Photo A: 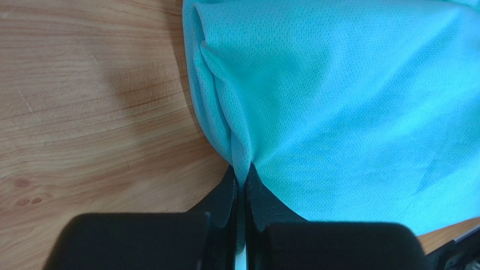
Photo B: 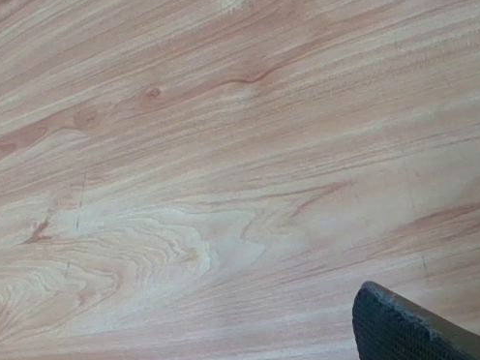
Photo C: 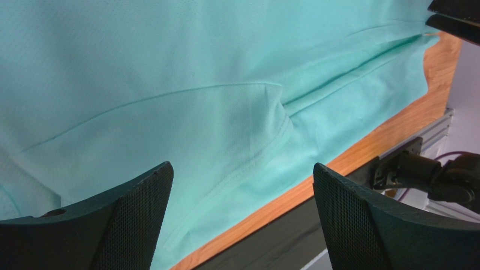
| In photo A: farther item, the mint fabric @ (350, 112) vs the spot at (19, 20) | the mint fabric @ (350, 112) |
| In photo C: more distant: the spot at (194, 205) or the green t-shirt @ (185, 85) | the spot at (194, 205) |
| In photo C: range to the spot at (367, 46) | 32.1 cm |
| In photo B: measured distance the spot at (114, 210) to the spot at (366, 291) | 21.7 cm |
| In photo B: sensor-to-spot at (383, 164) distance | 26.9 cm |
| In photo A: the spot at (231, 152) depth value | 13.6 cm |
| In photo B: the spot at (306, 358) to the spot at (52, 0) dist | 26.4 cm |
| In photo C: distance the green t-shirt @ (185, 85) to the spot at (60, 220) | 14.2 cm |
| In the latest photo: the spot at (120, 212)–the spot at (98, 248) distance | 1.5 cm |
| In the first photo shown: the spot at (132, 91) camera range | 11.5 cm |
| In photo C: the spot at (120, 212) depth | 8.6 cm |
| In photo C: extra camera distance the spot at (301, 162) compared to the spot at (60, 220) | 24.3 cm |
